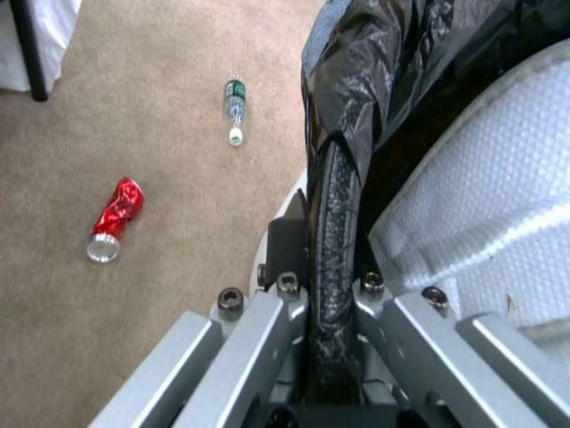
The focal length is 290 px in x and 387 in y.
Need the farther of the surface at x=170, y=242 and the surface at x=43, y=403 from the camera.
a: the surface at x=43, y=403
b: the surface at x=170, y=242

b

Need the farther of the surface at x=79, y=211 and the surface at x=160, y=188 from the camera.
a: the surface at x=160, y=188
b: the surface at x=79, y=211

a

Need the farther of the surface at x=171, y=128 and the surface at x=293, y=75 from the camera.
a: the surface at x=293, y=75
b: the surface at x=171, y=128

a

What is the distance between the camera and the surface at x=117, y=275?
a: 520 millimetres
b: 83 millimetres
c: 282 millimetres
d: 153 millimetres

a

